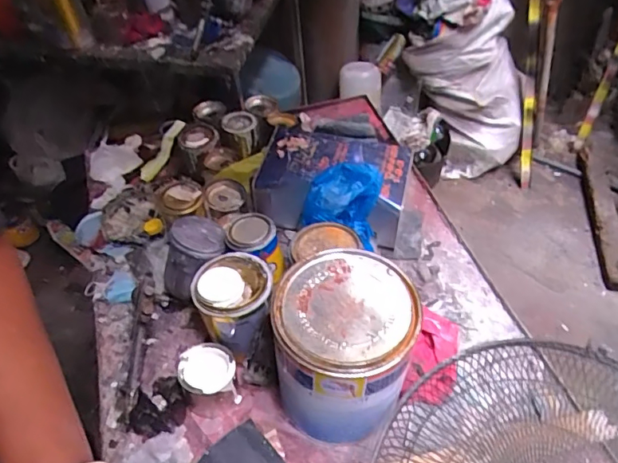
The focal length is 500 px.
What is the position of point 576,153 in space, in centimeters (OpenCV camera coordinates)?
(116.3, -34.0, 209.0)

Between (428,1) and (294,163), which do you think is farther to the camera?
(428,1)

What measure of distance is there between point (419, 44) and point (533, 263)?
884 mm

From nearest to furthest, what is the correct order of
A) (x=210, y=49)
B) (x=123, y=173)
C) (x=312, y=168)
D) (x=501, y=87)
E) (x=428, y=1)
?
1. (x=312, y=168)
2. (x=123, y=173)
3. (x=210, y=49)
4. (x=428, y=1)
5. (x=501, y=87)

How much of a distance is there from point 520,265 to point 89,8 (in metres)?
1.508

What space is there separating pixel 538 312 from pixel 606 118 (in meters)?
1.087

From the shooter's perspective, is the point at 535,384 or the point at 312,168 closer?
the point at 535,384

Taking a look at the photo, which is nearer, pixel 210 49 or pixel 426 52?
pixel 210 49

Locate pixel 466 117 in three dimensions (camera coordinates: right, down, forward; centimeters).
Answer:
(61.9, -44.5, 192.6)

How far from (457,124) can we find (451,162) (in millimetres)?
155

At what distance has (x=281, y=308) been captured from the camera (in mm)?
533

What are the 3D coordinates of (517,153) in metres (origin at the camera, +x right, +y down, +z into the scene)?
(0.864, -0.324, 2.016)

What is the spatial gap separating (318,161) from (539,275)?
1.203 meters

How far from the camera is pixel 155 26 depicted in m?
1.303

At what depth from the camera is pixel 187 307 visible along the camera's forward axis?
2.596 ft

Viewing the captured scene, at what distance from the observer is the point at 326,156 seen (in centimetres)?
84.5

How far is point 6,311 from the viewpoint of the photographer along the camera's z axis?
0.387 metres

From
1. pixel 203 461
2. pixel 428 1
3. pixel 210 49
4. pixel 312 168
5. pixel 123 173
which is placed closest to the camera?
pixel 203 461

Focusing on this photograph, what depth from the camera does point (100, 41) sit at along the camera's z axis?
1295 mm

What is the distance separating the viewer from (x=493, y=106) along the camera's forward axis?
1.910 metres

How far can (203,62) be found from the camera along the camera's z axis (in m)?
1.229

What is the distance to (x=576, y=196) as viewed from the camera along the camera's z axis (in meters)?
1.959

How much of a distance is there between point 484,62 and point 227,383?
160.9 cm
